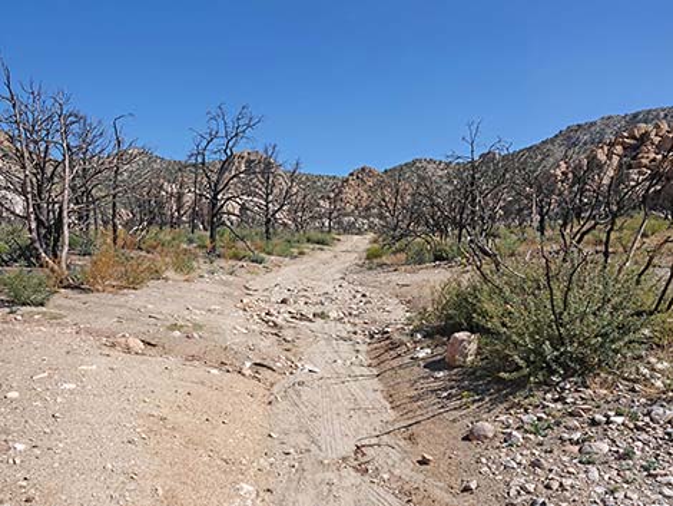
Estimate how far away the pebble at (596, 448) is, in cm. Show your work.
Edges: (581, 447), (609, 449)
Actual size ≈ 21.8 cm
Size in pixels = sqrt((609 - 581)^2 + (449 - 447)^2) = 28 px
Focal length ≈ 530 px
Distance from the camera = focal length * actual size / size in pixels = 530 * 21.8 / 28 = 412.6 cm
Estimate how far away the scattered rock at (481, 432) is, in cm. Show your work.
Edges: (467, 432), (495, 432)
Actual size ≈ 24.6 cm
Size in pixels = 495 - 467 = 28 px
Distance from the camera = focal length * actual size / size in pixels = 530 * 24.6 / 28 = 465.6 cm
